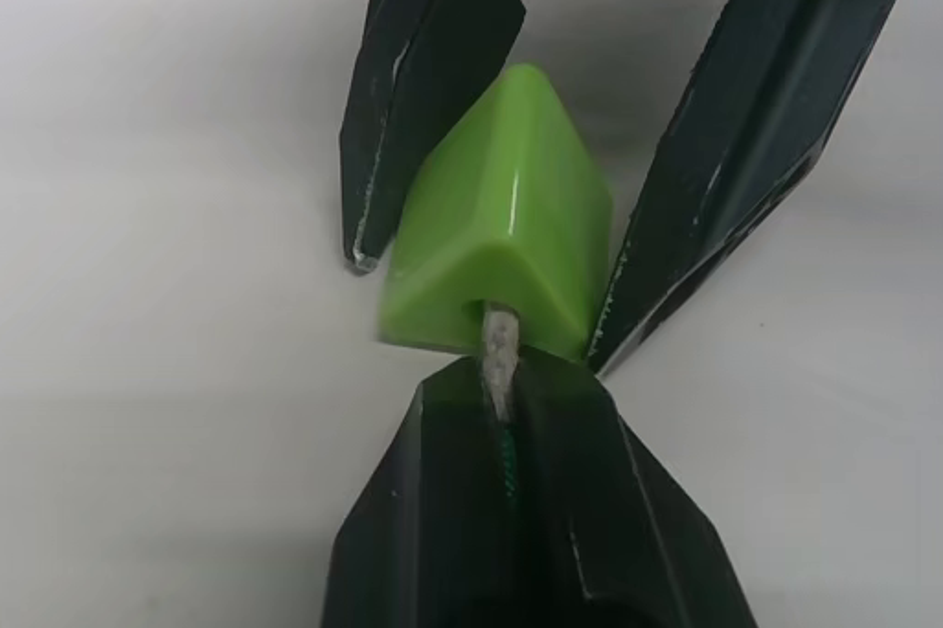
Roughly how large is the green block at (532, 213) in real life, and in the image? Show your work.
Physical size ≈ 3.1 cm
Endpoints: (408, 196), (608, 224)
Size in pixels = √((608 − 408)² + (224 − 196)²) = 202 px
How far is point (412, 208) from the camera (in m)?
0.107
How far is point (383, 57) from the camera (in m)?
0.106
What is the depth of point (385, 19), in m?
0.106
